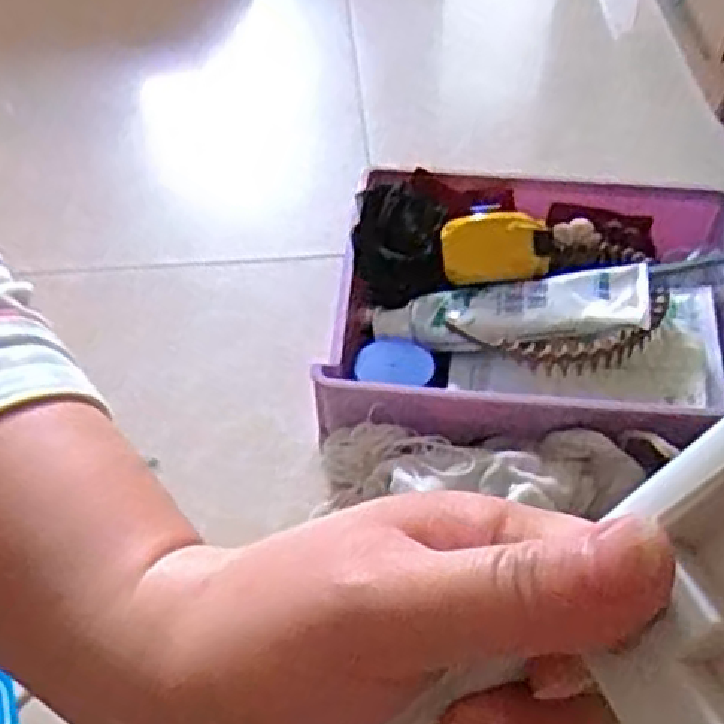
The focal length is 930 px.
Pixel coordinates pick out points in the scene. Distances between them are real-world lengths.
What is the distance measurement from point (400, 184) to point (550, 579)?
0.479 meters

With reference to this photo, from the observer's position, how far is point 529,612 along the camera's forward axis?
6.20 inches

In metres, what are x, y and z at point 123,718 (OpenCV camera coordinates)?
(-0.052, 0.079, 0.199)

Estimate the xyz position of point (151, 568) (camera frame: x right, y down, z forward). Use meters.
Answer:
(-0.047, 0.047, 0.206)

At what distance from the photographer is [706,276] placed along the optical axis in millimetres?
561

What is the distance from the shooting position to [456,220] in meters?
0.579

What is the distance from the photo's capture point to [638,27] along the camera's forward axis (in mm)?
1021

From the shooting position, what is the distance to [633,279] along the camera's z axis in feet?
1.818

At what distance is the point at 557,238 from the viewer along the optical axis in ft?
2.037

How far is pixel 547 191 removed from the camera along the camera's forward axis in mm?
645

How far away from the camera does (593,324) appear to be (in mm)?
537

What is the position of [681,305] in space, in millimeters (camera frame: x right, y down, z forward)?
(200, -33, 581)

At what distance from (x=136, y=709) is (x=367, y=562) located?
0.063 m

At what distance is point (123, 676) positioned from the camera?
0.190 meters
